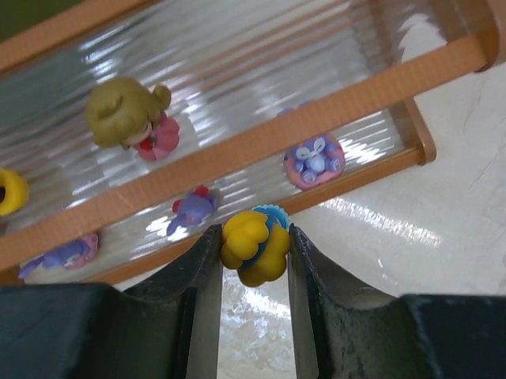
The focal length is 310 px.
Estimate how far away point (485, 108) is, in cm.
32.1
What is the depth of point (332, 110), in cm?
18.3
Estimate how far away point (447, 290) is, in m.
0.318
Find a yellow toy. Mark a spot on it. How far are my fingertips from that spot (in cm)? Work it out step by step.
Where the fingertips would meet: at (256, 231), depth ~ 14.9 cm
Yellow toy: at (13, 185), depth ~ 19.3 cm
Forward = object depth - fingertip depth = 19.3 - 14.9 = 4.4 cm
Right of the fingertips ~ -15.3 cm
Down from the fingertips ~ -2.4 cm
Total distance = sqrt(forward**2 + right**2 + down**2) = sqrt(4.4**2 + (-15.3)**2 + (-2.4)**2) = 16.1 cm
